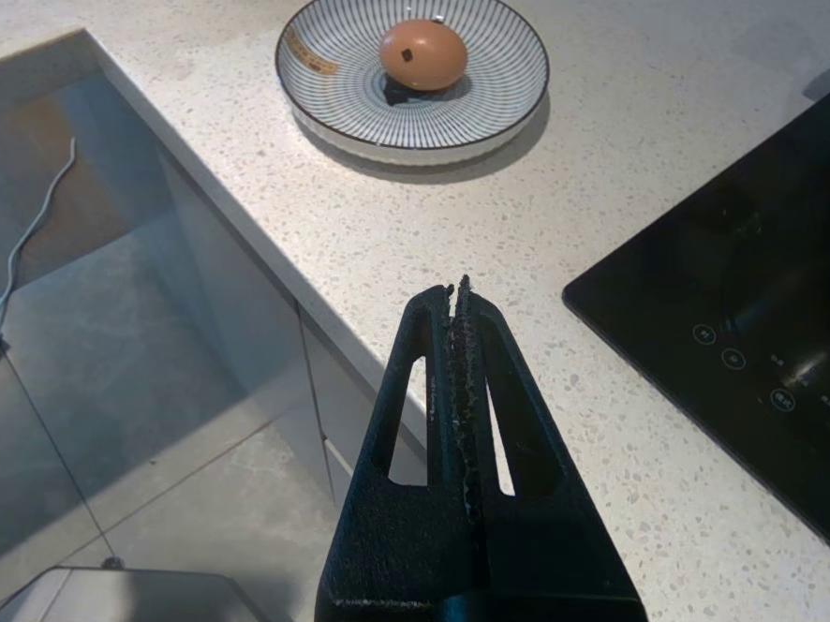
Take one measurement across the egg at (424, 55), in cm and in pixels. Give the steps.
Physical size ≈ 5.7 cm
Edges: (379, 55), (467, 55)
Size in pixels = 467 - 379 = 88 px
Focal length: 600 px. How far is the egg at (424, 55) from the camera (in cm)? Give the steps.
Distance = focal length · physical size / size in pixels = 600 · 5.7 / 88 = 38.9 cm
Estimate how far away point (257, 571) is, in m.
1.05
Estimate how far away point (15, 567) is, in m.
1.03
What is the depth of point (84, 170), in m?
1.49
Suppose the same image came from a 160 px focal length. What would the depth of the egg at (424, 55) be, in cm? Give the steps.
Distance = focal length · physical size / size in pixels = 160 · 5.7 / 88 = 10.4 cm
